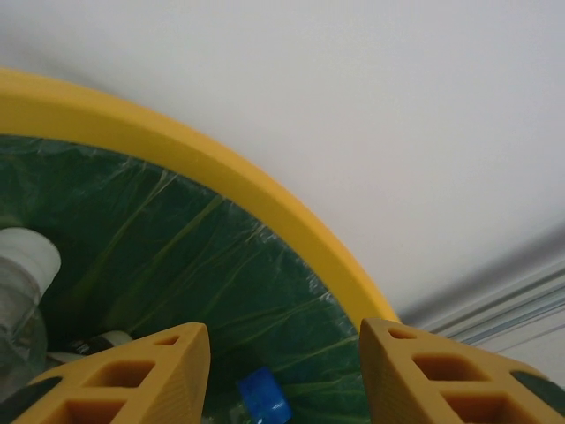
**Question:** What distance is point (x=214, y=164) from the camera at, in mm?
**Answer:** 162 millimetres

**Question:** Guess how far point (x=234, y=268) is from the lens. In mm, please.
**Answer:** 189 millimetres

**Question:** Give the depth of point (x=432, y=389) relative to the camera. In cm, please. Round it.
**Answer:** 6 centimetres

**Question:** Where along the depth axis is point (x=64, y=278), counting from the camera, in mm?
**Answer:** 176 millimetres

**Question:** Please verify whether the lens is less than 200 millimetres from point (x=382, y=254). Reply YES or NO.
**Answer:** NO

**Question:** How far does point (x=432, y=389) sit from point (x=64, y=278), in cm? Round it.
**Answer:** 18 centimetres

